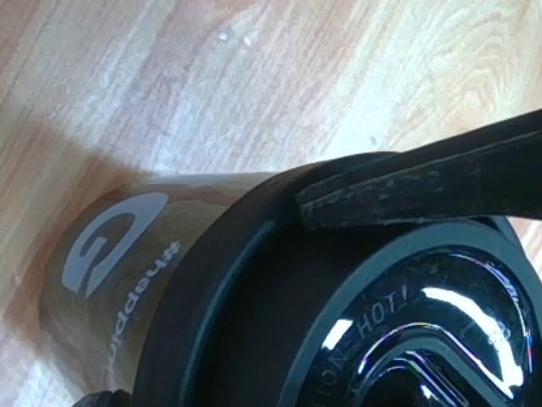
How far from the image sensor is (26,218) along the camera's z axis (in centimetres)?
20.7

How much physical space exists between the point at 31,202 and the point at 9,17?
0.140ft

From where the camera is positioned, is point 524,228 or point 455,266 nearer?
point 455,266

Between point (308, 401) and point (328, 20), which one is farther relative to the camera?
point (328, 20)

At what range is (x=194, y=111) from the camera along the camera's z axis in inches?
9.00

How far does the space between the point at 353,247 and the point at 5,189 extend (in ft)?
0.355

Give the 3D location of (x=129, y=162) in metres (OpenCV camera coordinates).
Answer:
(-0.036, -0.010, 0.220)

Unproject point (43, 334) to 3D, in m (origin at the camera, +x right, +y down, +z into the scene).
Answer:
(-0.058, 0.033, 0.211)

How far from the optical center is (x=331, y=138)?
254mm

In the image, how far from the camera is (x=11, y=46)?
201 mm

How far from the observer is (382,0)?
25.8 centimetres

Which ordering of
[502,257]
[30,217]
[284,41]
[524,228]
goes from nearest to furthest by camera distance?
1. [502,257]
2. [30,217]
3. [284,41]
4. [524,228]

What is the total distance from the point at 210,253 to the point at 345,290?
21 mm

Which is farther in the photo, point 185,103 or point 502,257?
point 185,103

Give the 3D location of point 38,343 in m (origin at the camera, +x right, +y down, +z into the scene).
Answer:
(-0.059, 0.036, 0.212)

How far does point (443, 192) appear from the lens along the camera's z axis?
0.350 ft

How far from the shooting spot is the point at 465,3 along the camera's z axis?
0.903 feet

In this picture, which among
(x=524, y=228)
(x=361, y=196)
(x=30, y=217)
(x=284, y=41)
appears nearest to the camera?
(x=361, y=196)

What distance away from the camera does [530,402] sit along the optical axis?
148mm

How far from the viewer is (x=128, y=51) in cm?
21.7

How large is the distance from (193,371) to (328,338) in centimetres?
2.1
